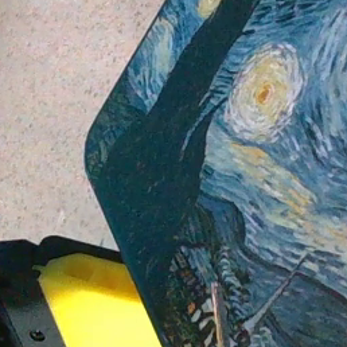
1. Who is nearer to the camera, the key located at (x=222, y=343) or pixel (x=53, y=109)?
key located at (x=222, y=343)
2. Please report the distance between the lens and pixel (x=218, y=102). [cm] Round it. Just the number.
13
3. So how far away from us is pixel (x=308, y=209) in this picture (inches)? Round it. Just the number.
4
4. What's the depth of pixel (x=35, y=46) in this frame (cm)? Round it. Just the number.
46
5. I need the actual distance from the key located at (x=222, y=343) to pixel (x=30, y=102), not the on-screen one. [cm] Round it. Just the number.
37
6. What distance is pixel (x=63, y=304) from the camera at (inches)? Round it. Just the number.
7
